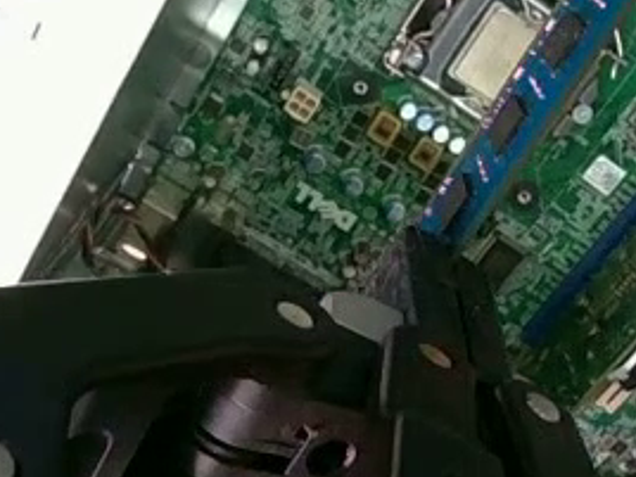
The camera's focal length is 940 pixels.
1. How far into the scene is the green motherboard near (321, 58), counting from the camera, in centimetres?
Estimated at 34.9 cm.
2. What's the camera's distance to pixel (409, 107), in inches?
13.6 in.
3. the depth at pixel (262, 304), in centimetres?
Roughly 11.4 cm from the viewpoint.
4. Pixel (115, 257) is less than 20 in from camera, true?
Yes.
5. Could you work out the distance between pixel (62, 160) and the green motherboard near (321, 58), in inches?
It comes to 5.9 in.
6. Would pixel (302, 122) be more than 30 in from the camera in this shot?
No.
